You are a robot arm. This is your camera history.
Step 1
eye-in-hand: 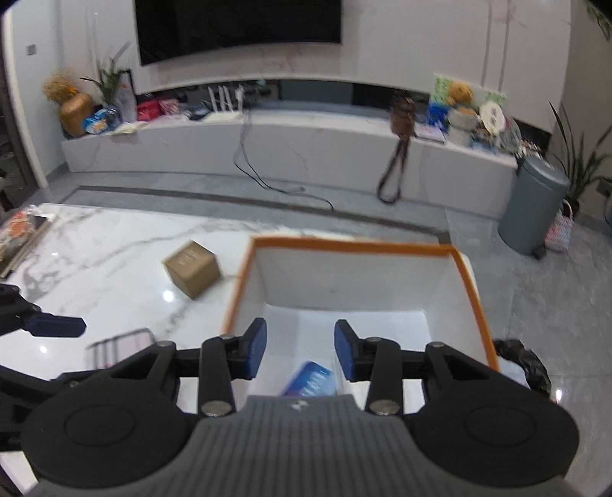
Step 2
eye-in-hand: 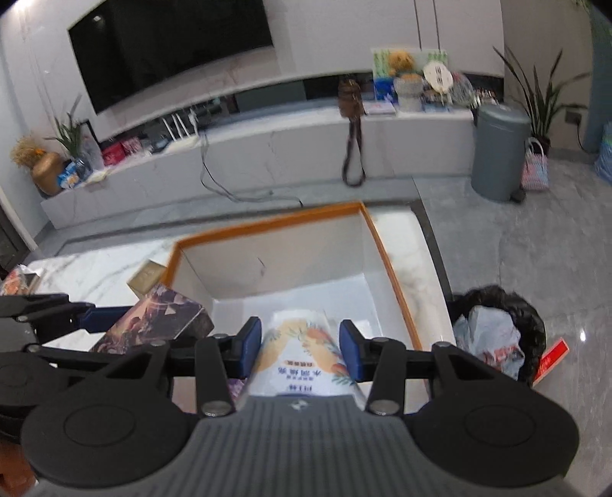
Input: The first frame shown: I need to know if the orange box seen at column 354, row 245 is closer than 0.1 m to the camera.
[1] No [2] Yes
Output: [1]
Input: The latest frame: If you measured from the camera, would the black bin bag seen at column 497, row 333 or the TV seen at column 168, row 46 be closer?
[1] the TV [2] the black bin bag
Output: [2]
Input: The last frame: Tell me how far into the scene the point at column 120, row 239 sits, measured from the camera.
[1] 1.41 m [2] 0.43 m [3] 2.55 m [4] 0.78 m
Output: [1]
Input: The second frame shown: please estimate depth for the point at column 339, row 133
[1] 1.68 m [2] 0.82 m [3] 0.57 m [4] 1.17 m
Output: [4]
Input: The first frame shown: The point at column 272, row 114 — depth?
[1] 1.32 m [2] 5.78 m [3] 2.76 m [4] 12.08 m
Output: [1]
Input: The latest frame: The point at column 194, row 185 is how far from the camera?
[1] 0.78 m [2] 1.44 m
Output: [2]
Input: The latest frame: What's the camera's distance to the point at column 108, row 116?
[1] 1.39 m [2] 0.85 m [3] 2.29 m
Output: [1]
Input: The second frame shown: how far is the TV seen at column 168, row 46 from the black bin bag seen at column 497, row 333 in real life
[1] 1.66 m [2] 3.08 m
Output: [1]
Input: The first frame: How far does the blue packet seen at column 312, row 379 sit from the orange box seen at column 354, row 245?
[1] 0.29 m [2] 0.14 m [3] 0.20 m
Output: [2]
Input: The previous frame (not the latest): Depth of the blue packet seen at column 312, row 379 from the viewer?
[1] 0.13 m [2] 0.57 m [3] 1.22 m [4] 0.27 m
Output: [4]
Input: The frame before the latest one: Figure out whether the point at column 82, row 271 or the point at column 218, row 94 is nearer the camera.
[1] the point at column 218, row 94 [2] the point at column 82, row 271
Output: [2]
